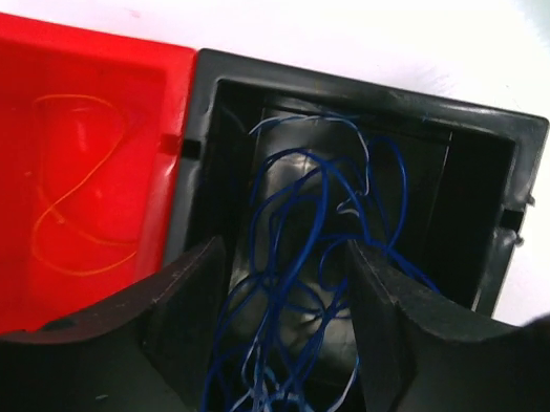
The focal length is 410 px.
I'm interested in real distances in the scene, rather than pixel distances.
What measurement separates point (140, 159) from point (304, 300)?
0.121 meters

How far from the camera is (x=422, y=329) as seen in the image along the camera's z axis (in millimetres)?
63

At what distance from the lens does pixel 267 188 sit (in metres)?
0.222

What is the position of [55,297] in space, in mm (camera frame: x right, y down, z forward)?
(-132, 55, 255)

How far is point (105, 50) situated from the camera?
0.494 feet

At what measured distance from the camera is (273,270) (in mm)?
225

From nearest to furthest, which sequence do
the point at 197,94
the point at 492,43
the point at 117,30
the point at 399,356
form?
the point at 399,356 → the point at 197,94 → the point at 492,43 → the point at 117,30

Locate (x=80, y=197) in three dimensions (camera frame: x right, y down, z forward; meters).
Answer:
(-0.112, -0.005, 0.243)

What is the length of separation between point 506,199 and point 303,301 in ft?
0.410

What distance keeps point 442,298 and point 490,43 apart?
0.532 feet

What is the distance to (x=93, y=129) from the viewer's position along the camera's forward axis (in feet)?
0.775

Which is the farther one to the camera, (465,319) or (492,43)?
(492,43)

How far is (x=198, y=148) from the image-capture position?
14.7 centimetres

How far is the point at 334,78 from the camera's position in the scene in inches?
5.35

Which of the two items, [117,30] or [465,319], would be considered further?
[117,30]

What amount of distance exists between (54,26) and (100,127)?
86 mm

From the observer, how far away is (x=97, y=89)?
231 millimetres

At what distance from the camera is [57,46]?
15.4 centimetres

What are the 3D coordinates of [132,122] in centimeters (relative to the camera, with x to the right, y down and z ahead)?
(-7.9, -4.7, 23.2)

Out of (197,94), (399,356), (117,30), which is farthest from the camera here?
(117,30)

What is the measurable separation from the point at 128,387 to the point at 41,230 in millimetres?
216

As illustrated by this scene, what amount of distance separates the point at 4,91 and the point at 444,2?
0.730 ft

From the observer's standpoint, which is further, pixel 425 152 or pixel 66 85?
pixel 66 85
